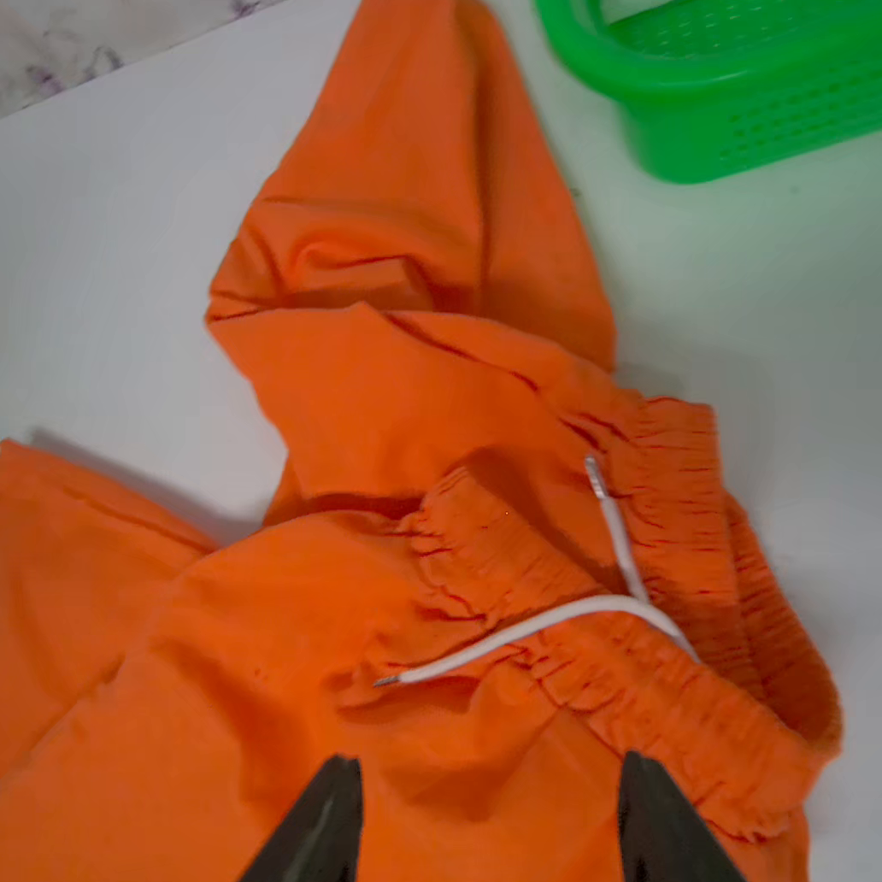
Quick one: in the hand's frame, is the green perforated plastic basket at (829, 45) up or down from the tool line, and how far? 11.8 cm up
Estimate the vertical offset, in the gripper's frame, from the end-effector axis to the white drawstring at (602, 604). 4.5 cm down
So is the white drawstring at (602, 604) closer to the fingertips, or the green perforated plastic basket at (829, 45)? The white drawstring
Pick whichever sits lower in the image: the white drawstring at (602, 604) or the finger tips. The finger tips
